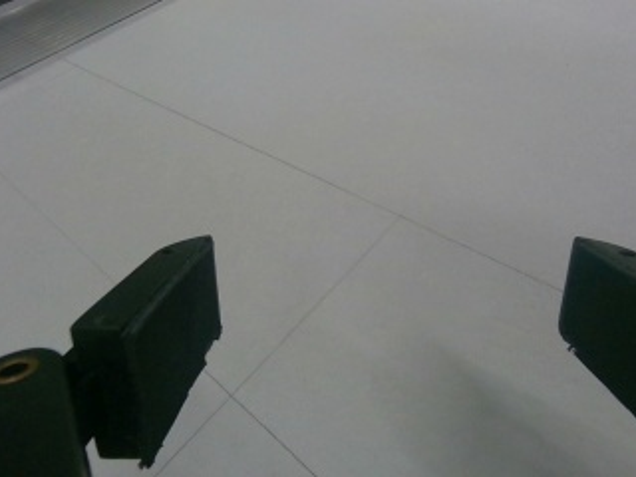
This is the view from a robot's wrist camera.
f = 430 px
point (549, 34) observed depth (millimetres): 250
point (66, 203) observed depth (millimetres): 232
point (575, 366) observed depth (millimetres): 125
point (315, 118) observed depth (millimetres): 239
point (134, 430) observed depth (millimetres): 68
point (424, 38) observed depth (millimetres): 274
